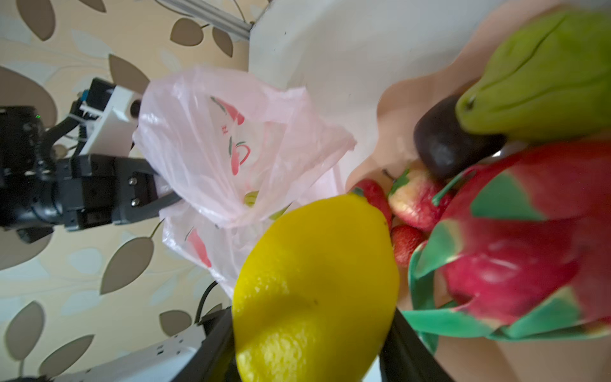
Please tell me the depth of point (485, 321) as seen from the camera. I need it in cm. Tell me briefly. 13.0 centimetres.
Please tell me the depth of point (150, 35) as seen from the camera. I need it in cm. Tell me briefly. 57.8 centimetres.
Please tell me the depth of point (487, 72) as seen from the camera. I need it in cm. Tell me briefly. 13.0 centimetres.
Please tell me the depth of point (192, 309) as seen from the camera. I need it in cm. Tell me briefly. 67.3 centimetres.
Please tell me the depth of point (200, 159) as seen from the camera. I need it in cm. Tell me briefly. 15.6 centimetres.
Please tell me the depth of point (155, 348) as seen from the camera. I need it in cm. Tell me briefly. 34.8 centimetres.
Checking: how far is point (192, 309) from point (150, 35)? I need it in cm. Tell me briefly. Best guess: 75.4 centimetres.
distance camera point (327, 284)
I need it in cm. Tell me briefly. 6.9 centimetres.
